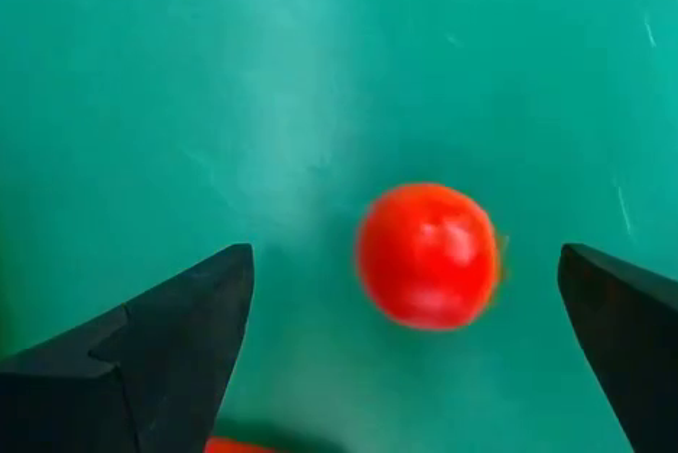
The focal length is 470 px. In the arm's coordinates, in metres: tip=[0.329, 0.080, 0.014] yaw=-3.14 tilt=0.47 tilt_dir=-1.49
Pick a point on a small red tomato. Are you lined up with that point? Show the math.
Small red tomato: pixel (428, 253)
Where the gripper would land: (418, 269)
Error right in the image ≈ 0.001 m
Error up in the image ≈ 0.004 m
Image right, in the arm's axes = (cos(yaw), sin(yaw)) = (cos(-3.14), sin(-3.14)) = (-1.000, -0.002)
Image up, in the arm's axes = (-sin(yaw), cos(yaw)) = (0.002, -1.000)
Move = error right · image right + error up · image up = 0.001 · (-1.000, -0.002) + 0.004 · (0.002, -1.000) = (-0.001, -0.004) m
Goal = tip + move = (0.329, 0.080) + (-0.001, -0.004) = (0.328, 0.076) m
Distance to move = √((-0.001)² + (-0.004)²) = 0.004 m
Lined up (within 0.02 m)? 0.004 < 0.02, so yes
